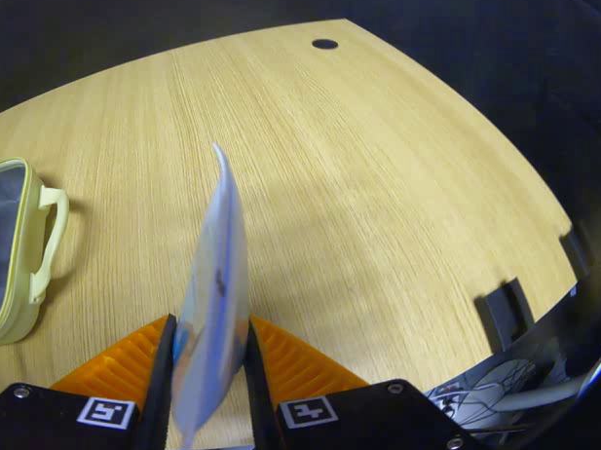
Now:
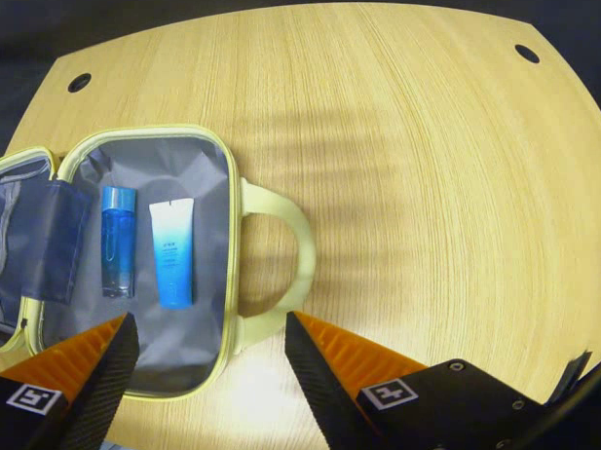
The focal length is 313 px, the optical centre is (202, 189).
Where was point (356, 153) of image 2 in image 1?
[136, 160]
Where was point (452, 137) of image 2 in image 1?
[226, 128]
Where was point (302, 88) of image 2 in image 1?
[106, 125]
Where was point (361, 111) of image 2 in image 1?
[147, 130]
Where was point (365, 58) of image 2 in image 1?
[160, 92]
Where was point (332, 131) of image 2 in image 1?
[122, 149]
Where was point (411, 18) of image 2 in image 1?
[214, 48]
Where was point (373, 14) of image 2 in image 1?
[179, 55]
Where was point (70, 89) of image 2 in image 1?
out of view
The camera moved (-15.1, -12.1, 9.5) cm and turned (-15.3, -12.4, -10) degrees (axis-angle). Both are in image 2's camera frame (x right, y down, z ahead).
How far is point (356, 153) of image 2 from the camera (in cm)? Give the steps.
Same point in image 1: (136, 160)
Lens distortion: too large to triangulate
Depth by eye ≈ 31.5 cm
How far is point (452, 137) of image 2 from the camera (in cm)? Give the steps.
Same point in image 1: (226, 128)
Lens distortion: too large to triangulate
Depth by eye ≈ 28.0 cm
